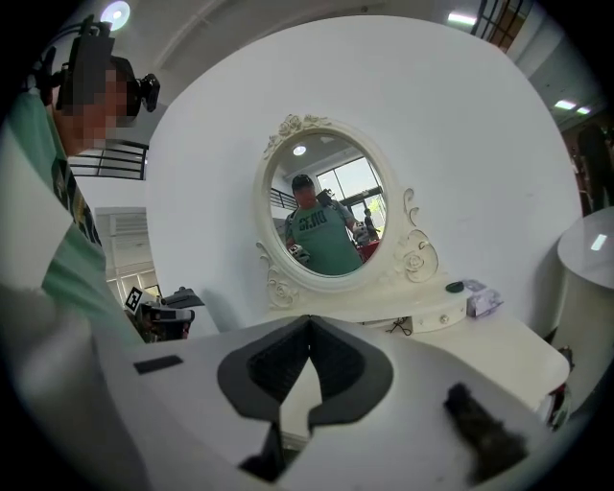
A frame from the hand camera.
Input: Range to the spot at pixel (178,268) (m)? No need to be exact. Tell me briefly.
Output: Its depth is about 1.00 m.
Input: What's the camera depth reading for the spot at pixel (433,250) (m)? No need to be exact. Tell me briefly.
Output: 0.38 m or so.
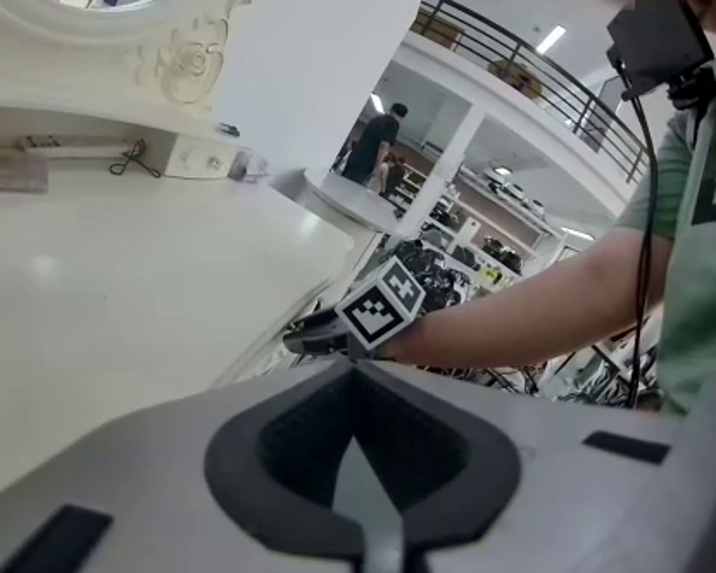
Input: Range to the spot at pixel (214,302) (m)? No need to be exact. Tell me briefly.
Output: Its depth is about 0.23 m.
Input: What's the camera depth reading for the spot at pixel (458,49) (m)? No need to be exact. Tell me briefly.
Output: 2.74 m or so.
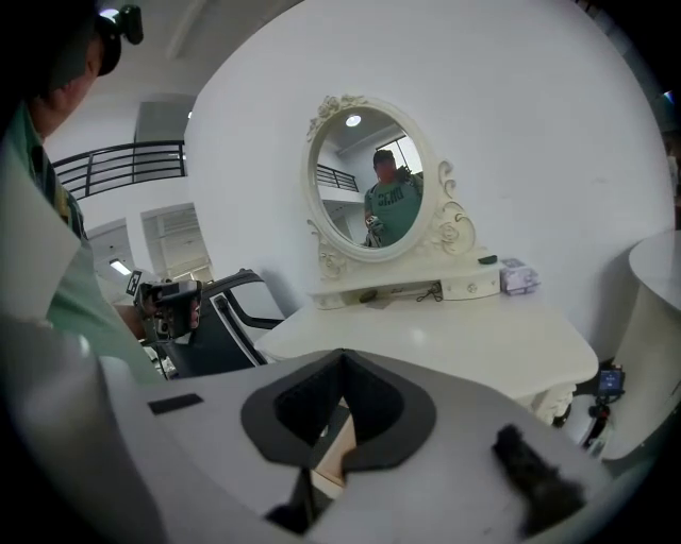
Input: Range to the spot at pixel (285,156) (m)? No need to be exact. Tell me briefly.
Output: Its depth is about 0.69 m.
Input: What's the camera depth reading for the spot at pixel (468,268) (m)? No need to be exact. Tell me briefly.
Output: 0.40 m or so.
